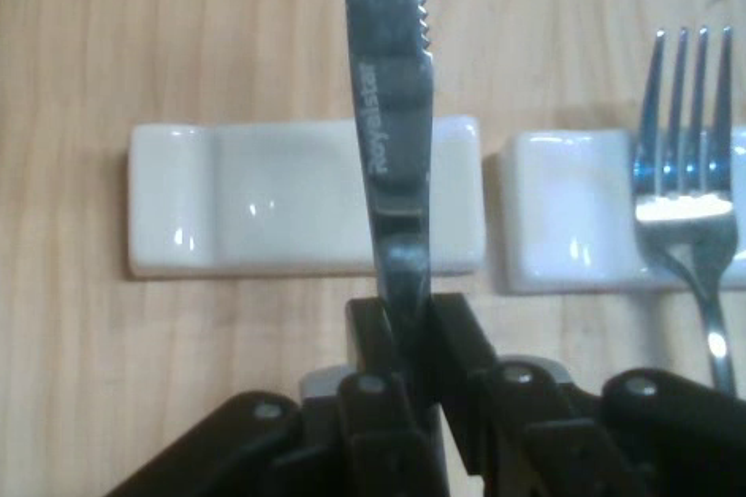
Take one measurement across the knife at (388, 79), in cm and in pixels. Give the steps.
Physical size: about 1.4 cm
Opposite edges: (351, 83), (433, 75)
Apparent size = sqrt((433 - 351)^2 + (83 - 75)^2) = 82 px
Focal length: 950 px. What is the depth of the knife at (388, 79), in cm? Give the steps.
Depth = focal length * physical size / apparent size = 950 * 1.4 / 82 = 16.2 cm
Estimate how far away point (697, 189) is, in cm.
26.1
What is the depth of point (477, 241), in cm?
27.0
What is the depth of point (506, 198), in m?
0.276
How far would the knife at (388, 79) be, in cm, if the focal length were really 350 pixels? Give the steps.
Depth = focal length * physical size / apparent size = 350 * 1.4 / 82 = 6.0 cm
